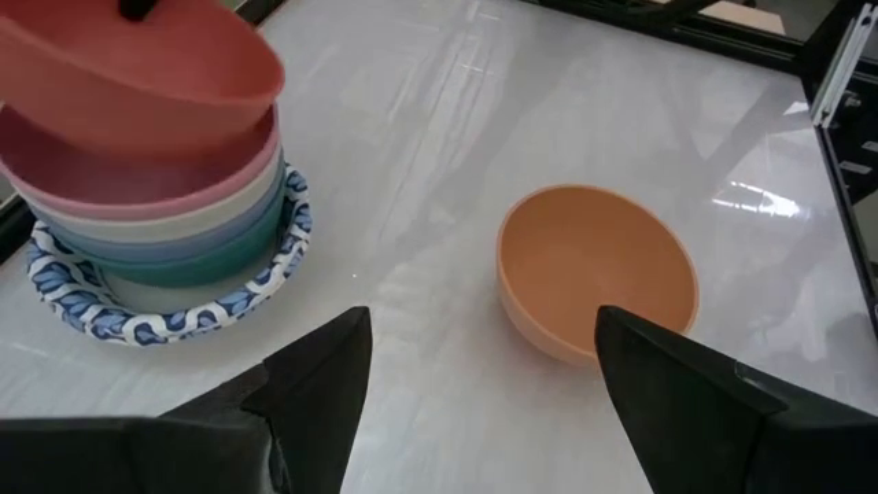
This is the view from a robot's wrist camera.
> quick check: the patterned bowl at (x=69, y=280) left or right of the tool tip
left
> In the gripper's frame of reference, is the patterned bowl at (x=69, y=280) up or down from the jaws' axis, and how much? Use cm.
6.3 down
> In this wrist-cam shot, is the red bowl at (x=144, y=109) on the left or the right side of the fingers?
left
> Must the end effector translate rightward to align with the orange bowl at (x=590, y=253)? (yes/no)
Yes.
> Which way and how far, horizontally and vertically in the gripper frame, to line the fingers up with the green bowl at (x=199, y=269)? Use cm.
17.4 to the left, 5.6 down
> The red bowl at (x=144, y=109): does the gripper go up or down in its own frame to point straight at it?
up
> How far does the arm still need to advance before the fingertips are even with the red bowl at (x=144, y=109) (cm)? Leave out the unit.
12.4
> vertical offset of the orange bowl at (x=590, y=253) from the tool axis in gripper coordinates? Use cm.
8.0 down
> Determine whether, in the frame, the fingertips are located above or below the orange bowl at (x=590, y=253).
Below.
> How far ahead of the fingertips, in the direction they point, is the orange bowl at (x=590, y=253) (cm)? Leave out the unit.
27.7
